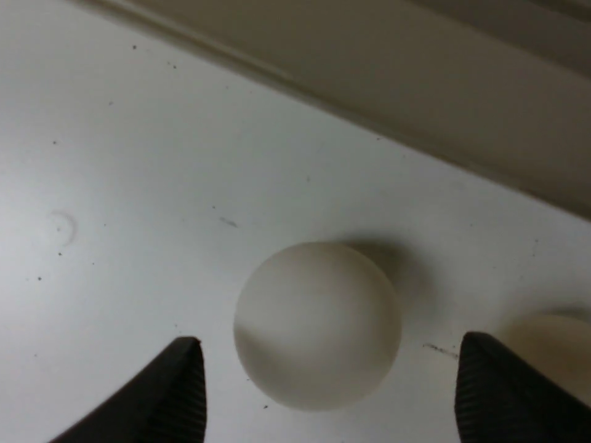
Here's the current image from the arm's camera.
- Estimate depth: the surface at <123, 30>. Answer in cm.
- 15.5 centimeters
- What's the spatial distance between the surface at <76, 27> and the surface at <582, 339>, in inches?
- 6.1 inches
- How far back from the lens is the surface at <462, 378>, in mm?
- 113 millimeters
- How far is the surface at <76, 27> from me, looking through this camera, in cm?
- 15.5 centimeters
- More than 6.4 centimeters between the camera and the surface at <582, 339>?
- Yes
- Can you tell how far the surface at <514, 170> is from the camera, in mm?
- 154 millimeters
